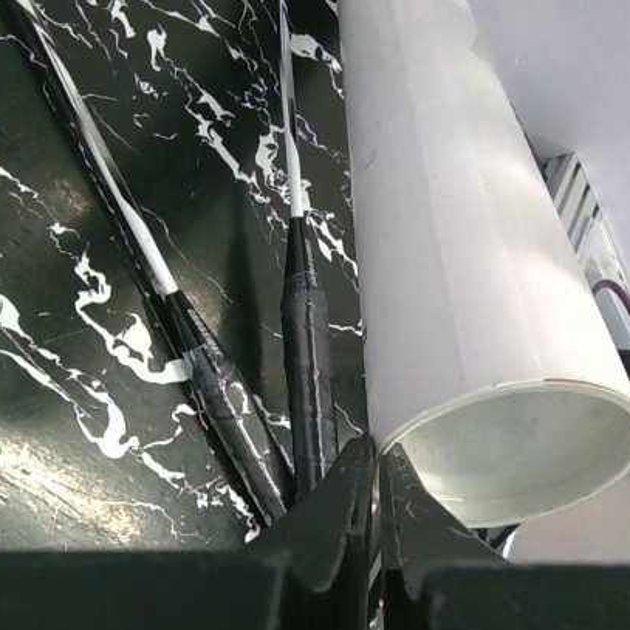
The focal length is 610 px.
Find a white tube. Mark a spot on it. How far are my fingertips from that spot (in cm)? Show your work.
Where the fingertips would meet: pixel (373, 452), depth ≈ 14.9 cm
White tube: pixel (497, 383), depth ≈ 12.2 cm
Forward = object depth - fingertip depth = 12.2 - 14.9 = -2.7 cm
Right of the fingertips ≈ 2.5 cm
Down from the fingertips ≈ -1.7 cm
Total distance = √(forward² + right² + down²) = √((-2.7)² + 2.5² + (-1.7)²) = 4.1 cm
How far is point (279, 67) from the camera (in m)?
0.361
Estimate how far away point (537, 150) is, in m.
0.672
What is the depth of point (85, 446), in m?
0.277
